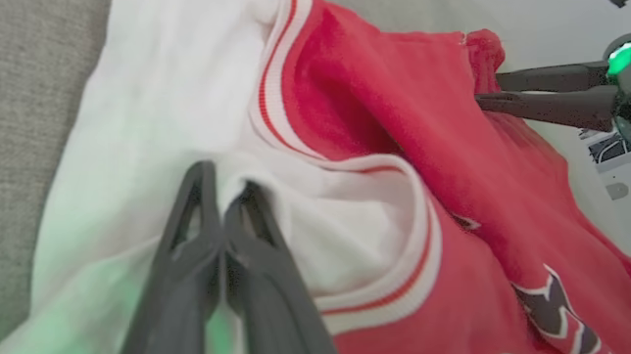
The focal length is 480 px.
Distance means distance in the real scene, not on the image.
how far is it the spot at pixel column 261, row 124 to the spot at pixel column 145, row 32 4.0 centimetres
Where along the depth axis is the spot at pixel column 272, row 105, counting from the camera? 14.0 centimetres
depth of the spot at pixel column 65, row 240 9.6 centimetres
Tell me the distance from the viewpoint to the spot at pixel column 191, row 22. 12.2 centimetres
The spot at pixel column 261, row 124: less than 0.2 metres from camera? yes
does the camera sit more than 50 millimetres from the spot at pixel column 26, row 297 yes
